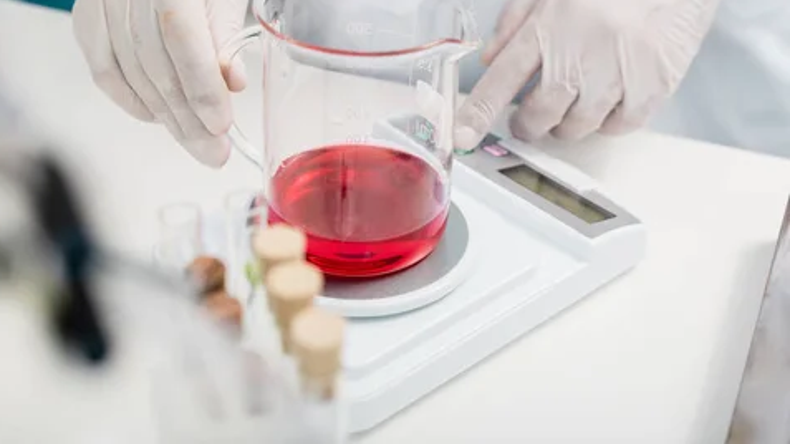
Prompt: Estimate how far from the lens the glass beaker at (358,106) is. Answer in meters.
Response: The depth is 0.729 m.

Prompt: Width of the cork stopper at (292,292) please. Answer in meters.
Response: Something like 0.016 m.

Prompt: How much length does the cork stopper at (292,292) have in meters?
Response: 0.030 m.

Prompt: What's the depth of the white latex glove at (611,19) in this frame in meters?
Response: 0.822 m from the camera.

